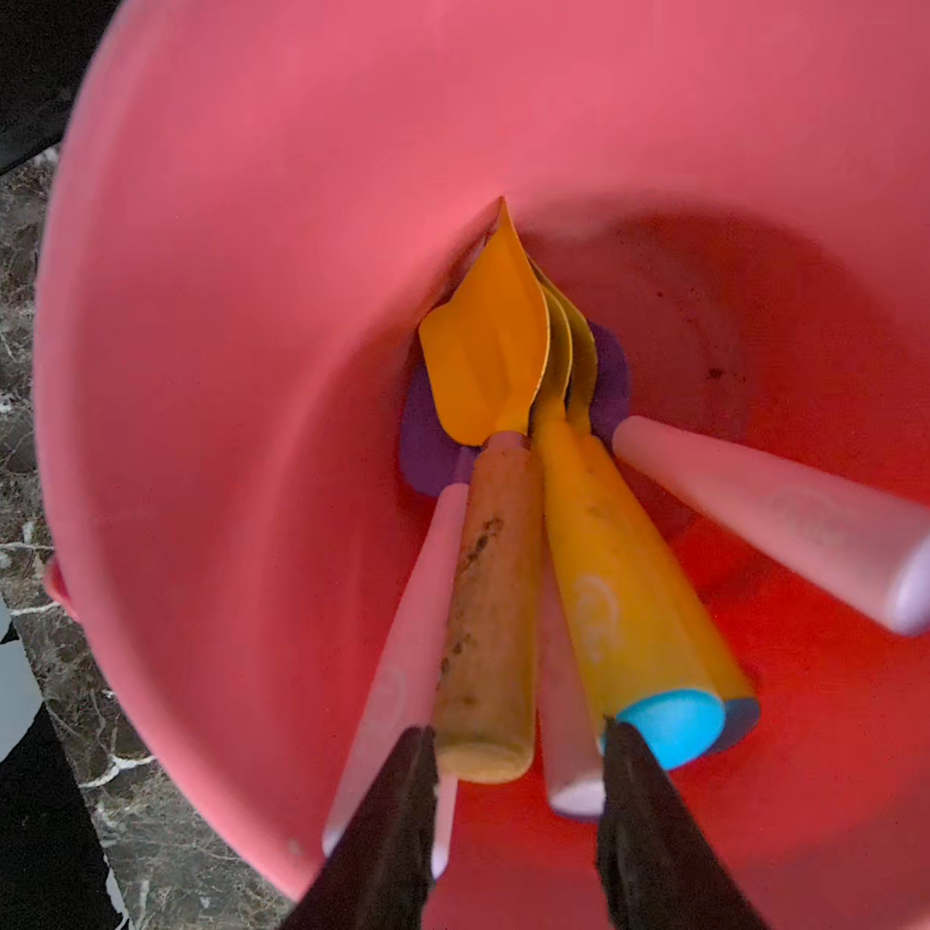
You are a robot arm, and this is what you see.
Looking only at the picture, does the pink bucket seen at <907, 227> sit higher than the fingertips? yes
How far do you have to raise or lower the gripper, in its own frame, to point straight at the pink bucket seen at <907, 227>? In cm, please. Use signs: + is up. 7.8
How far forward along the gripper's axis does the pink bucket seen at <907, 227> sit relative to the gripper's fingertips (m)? 0.059
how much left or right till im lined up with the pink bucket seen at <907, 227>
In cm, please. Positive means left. -8.7
